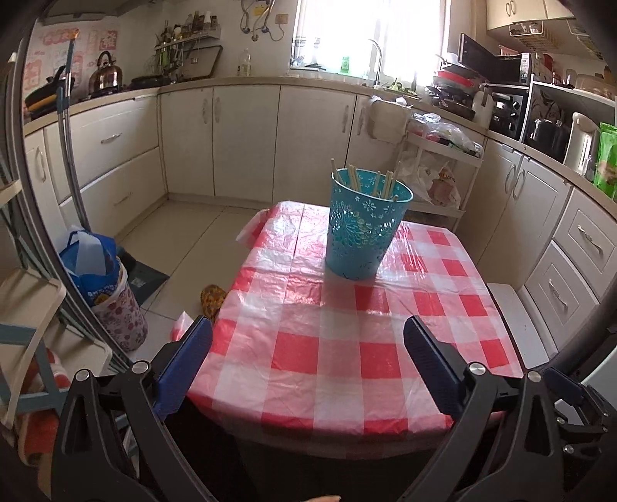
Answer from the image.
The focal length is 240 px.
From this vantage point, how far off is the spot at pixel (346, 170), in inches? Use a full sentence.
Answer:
The spot at pixel (346, 170) sits 15.4 inches from the camera.
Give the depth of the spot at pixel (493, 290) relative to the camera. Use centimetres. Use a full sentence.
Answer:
Measured from the camera, the spot at pixel (493, 290) is 65.6 centimetres away.
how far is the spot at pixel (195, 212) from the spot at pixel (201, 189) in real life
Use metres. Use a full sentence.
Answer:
distance from the spot at pixel (201, 189) to the spot at pixel (195, 212) is roughly 0.151 metres
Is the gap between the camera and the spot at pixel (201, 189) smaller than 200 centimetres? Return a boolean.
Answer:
true
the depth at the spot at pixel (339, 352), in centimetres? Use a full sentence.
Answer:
Seen from the camera, the spot at pixel (339, 352) lies at a depth of 28.7 centimetres.
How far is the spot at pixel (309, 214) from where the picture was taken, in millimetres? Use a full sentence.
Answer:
The spot at pixel (309, 214) has a depth from the camera of 564 millimetres.
